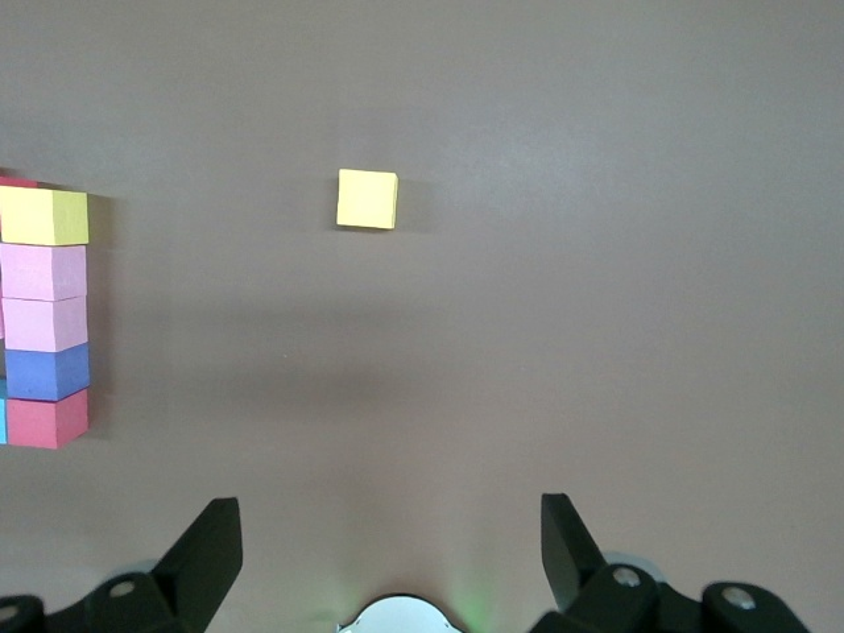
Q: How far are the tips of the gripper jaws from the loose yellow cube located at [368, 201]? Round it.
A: 0.44 metres.
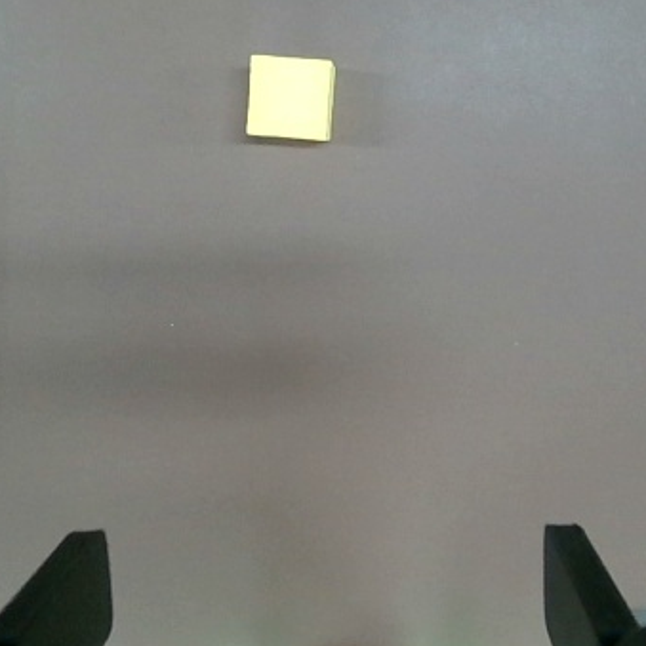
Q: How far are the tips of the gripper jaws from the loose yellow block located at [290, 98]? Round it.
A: 0.44 metres.
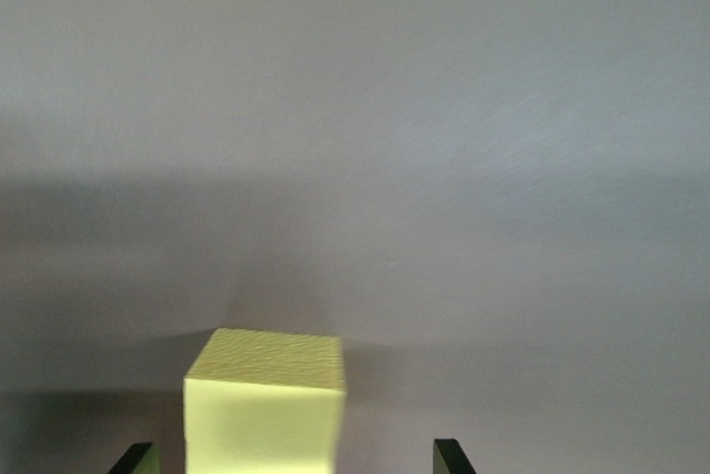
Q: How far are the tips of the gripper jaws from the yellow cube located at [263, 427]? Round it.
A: 0.02 metres.
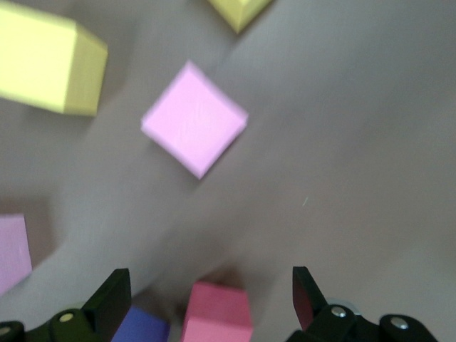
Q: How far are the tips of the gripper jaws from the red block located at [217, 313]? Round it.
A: 0.12 metres.
